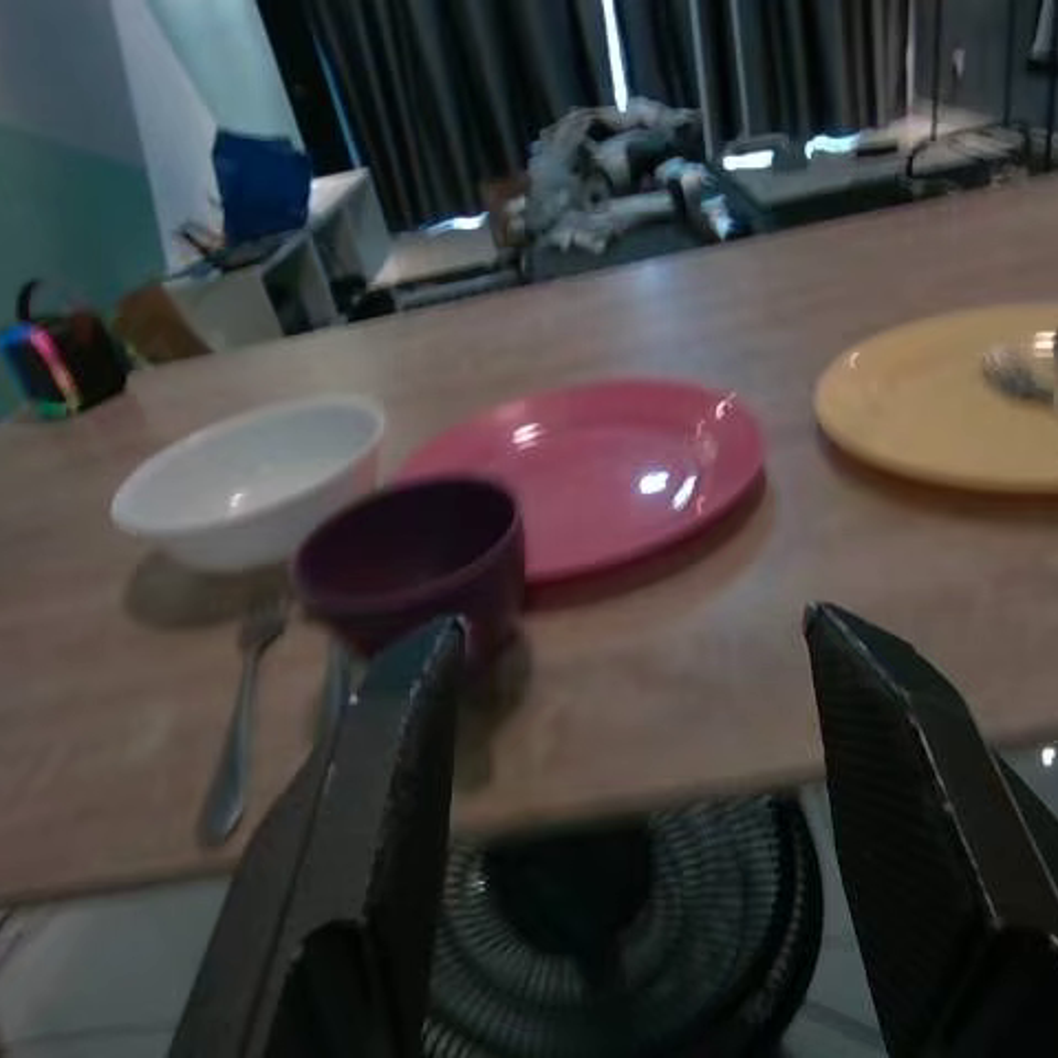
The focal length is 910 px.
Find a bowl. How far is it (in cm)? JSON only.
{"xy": [199, 501], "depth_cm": 53.0}
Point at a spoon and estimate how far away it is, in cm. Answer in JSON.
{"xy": [1008, 369], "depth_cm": 46.8}
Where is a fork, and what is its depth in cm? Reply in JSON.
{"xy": [263, 627], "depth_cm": 43.3}
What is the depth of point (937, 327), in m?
0.53
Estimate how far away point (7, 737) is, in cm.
41.1
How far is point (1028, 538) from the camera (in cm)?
36.5
